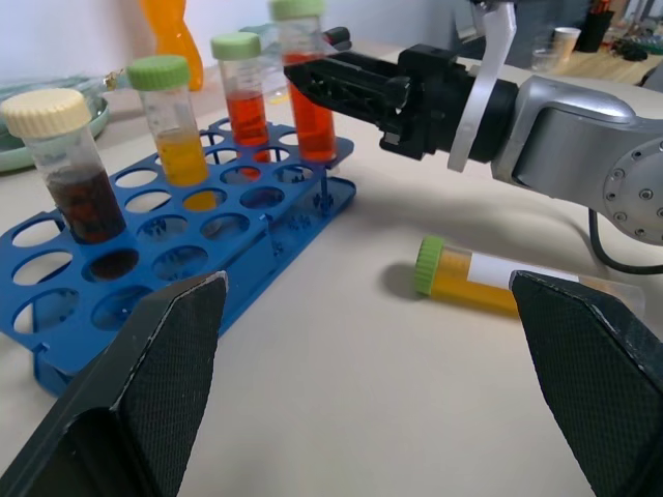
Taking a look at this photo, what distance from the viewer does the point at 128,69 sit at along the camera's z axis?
0.756ft

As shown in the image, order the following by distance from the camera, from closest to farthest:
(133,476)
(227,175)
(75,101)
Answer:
1. (133,476)
2. (75,101)
3. (227,175)

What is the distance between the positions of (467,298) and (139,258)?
0.180m

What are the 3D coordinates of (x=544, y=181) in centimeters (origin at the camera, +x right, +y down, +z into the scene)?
(11.9, -3.8, 22.9)

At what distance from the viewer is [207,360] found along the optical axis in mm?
87

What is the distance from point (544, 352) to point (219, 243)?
172 mm

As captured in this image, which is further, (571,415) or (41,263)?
(41,263)

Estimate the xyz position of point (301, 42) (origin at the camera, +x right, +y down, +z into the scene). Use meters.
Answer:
(-0.018, -0.125, 0.248)

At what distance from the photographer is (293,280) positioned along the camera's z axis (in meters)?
0.262

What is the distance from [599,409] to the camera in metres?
0.069

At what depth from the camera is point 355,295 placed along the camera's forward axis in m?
0.248

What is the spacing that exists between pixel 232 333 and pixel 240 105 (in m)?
0.170

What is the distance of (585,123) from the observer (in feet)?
0.669

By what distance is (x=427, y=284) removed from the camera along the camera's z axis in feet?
0.759

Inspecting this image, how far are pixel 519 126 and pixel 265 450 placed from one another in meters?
0.204

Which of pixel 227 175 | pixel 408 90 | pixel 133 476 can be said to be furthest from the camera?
pixel 227 175

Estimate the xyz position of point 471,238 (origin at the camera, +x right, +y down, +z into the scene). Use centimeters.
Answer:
(9.7, -0.8, 28.7)

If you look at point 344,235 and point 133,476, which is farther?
point 344,235

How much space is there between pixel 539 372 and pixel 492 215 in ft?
0.774

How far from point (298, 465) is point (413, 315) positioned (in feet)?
0.338

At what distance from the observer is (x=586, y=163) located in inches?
8.37

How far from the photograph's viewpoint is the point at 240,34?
28.5cm
